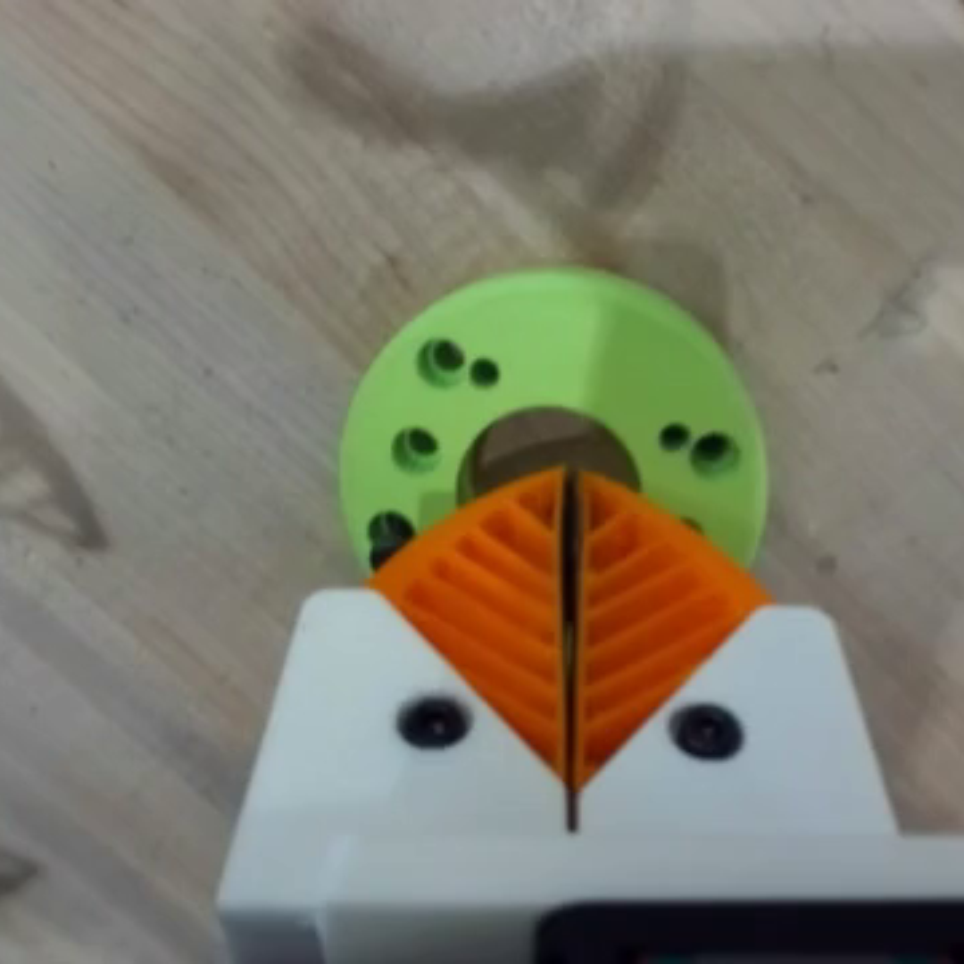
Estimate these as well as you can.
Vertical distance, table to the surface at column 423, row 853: 13.6 centimetres.
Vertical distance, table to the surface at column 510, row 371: 4.7 centimetres.
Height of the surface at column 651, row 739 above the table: 11.4 centimetres.
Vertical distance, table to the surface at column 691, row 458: 4.6 centimetres.
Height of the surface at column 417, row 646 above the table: 10.1 centimetres.
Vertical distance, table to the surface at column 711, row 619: 8.7 centimetres.
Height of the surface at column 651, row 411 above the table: 4.7 centimetres.
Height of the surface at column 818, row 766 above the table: 11.5 centimetres.
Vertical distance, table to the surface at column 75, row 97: 0.0 centimetres.
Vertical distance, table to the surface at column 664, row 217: 0.0 centimetres.
